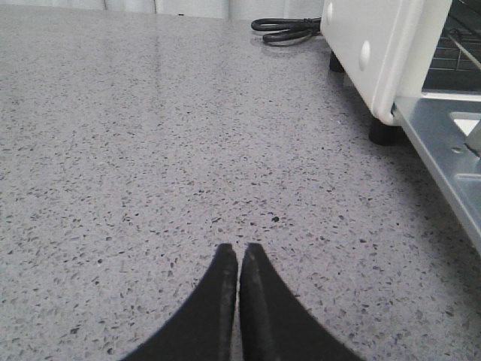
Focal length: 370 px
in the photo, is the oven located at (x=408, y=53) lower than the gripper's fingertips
No.

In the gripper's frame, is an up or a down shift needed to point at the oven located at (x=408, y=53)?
Up.

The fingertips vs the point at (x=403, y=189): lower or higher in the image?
Lower.

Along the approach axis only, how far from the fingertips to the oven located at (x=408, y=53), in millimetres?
121 millimetres.

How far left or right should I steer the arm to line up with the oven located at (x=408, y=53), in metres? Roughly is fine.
Right 0.10 metres.

